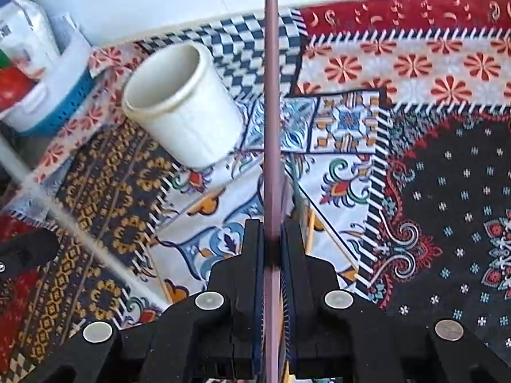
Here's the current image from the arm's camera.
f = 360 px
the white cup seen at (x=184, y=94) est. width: 0.080 metres
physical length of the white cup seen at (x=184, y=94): 0.122 metres
